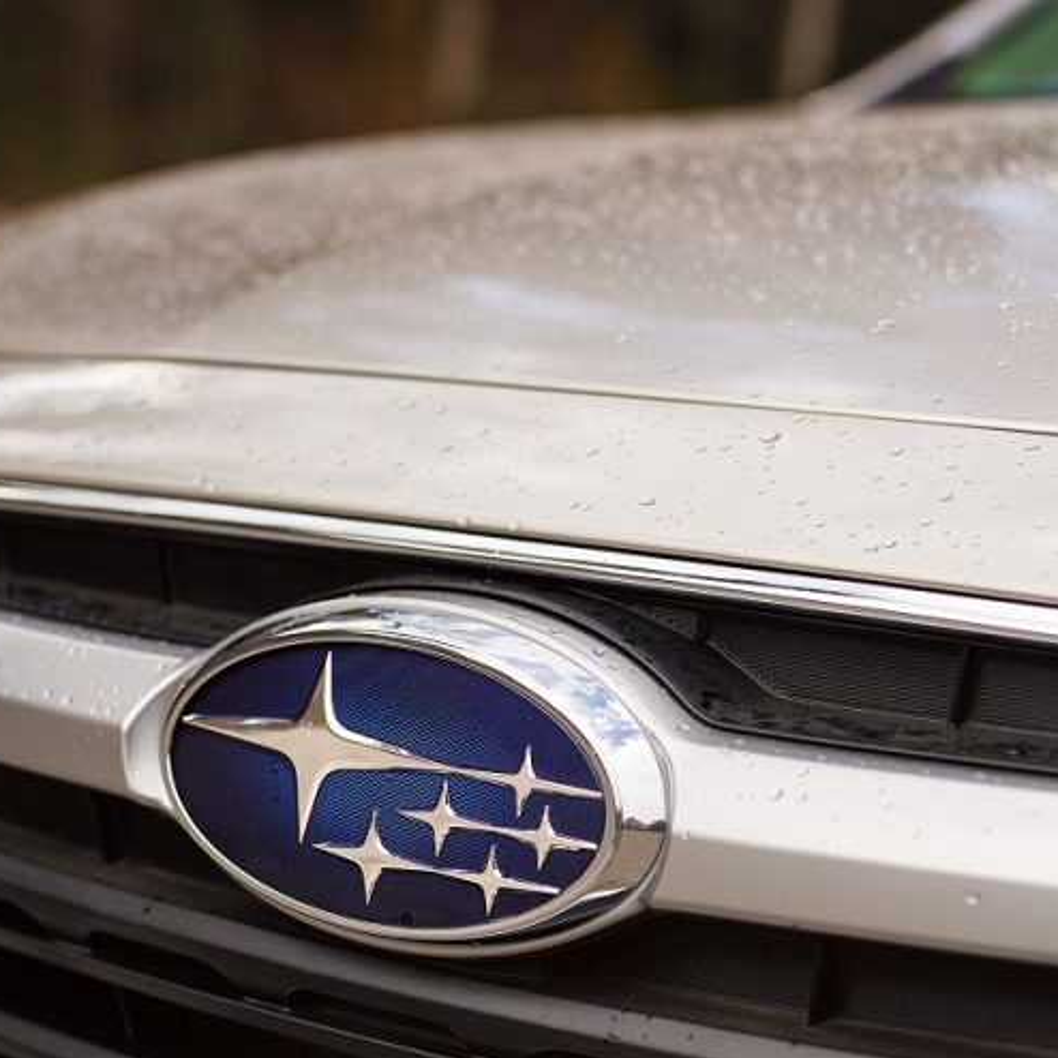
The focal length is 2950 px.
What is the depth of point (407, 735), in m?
0.841
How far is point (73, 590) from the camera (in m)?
0.951
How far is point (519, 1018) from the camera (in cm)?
84.8
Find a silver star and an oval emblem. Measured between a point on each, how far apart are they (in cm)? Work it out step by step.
Silver star: pixel (318, 744), depth ≈ 85.2 cm
Oval emblem: pixel (418, 776), depth ≈ 83.9 cm
Difference in the image plane ≈ 3.1 cm
Depth difference = 85.2 − 83.9 = 1.3 cm
Distance = √(difference in the image plane² + depth difference²) = √(3.1² + 1.3²) = 3.4 cm
